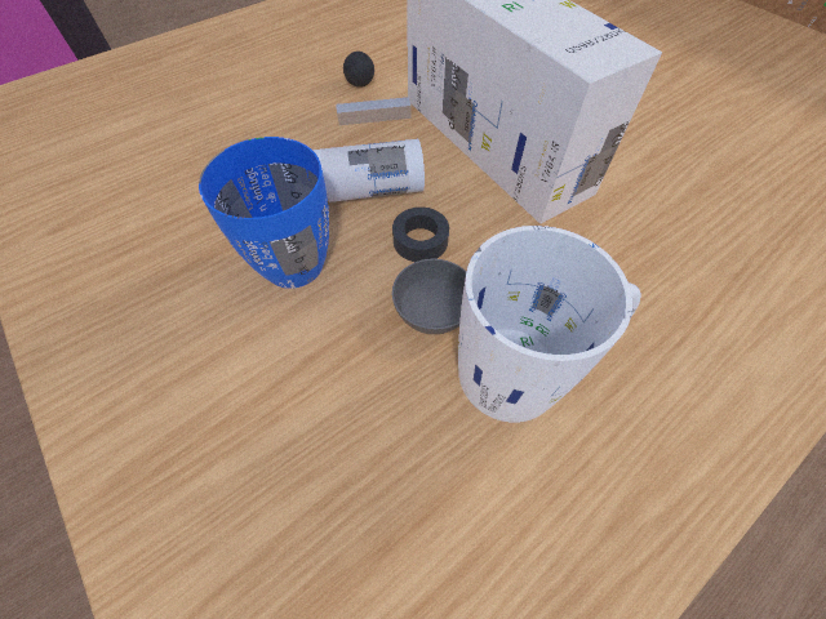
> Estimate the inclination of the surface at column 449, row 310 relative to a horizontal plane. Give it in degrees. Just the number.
0
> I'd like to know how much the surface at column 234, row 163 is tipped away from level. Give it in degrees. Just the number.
89
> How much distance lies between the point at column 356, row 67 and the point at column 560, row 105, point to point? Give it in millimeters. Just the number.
295
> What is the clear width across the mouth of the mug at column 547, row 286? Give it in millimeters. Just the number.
86
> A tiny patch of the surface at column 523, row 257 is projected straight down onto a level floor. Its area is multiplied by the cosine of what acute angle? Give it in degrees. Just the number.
89
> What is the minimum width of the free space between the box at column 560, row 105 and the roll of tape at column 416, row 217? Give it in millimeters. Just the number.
86
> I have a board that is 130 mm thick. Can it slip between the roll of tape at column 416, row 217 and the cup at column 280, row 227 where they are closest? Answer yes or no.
no
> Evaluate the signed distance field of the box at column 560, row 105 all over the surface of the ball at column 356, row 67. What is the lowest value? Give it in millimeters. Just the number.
53
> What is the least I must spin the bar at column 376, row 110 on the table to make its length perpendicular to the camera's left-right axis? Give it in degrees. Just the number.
81
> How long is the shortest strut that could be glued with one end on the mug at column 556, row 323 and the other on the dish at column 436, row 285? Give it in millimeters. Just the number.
9
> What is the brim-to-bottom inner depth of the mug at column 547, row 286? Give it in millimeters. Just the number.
115
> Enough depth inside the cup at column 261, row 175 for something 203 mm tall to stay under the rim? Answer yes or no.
no
